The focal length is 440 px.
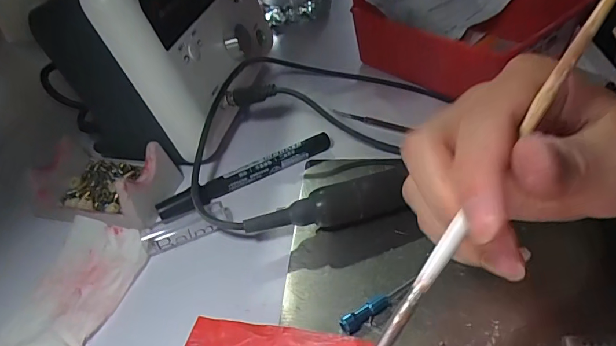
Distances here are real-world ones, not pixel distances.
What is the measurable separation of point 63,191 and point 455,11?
40.8 cm

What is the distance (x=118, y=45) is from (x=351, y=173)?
190 millimetres

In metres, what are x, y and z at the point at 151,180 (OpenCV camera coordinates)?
(-0.114, 0.006, 0.321)

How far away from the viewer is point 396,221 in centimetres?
30.0

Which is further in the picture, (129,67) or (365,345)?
(129,67)

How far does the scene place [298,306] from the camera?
0.260 metres

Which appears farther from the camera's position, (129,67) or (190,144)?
(190,144)

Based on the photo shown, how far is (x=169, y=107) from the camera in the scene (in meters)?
0.331

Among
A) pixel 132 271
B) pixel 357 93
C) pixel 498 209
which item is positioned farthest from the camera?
pixel 357 93

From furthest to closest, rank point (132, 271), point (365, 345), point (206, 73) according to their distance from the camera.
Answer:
point (206, 73)
point (132, 271)
point (365, 345)

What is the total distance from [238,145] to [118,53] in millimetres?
165

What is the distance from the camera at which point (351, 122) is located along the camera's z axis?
1.320 feet

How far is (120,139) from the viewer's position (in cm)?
36.2

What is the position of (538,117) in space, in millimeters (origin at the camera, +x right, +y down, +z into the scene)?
(82, -20, 155)

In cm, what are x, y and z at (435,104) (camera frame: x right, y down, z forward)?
(11.8, -6.4, 40.7)

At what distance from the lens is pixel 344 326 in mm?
241

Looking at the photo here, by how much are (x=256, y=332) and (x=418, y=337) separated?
0.292 feet

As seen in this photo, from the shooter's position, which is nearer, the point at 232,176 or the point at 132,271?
the point at 132,271

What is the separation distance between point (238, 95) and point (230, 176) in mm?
72

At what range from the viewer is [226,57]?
39.9cm

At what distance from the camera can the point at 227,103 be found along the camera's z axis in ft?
1.205

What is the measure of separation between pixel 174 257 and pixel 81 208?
0.285 ft

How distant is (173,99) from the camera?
0.331 m
